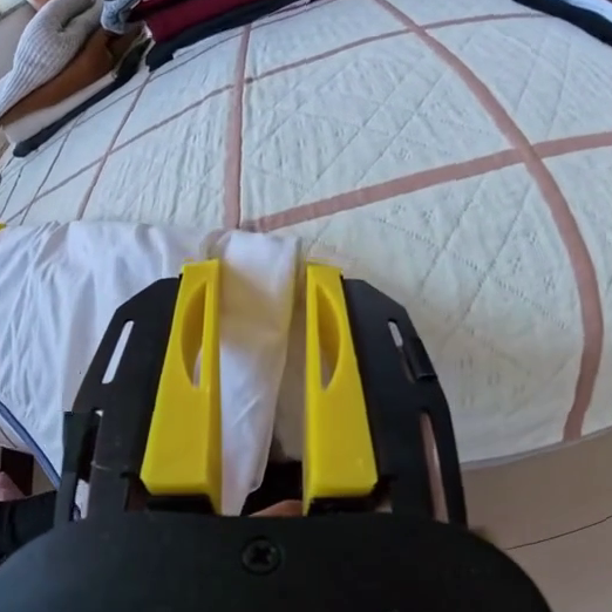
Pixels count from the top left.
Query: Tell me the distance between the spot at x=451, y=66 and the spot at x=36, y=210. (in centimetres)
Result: 46.6
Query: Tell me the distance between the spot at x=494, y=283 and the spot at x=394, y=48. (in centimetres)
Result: 20.8
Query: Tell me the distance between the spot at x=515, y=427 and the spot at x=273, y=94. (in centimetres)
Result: 27.3
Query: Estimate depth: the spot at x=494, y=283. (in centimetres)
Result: 13.2
